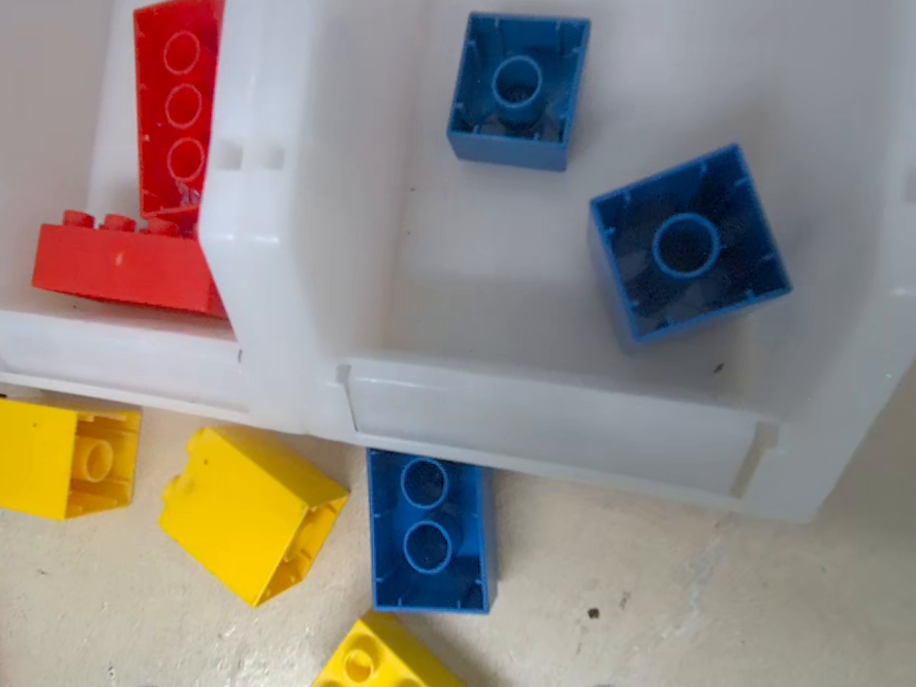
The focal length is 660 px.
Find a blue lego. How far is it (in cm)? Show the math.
Position in the image: (525, 56)
Edges: (458, 78), (576, 98)
Apparent span = sqrt((576 - 458)**2 + (98 - 78)**2) = 120 px
True span ~ 3.3 cm
Distance = focal length * true span / apparent span = 660 * 3.3 / 120 = 18.1 cm
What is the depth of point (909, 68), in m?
0.103
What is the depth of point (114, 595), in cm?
23.4
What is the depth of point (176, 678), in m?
0.224
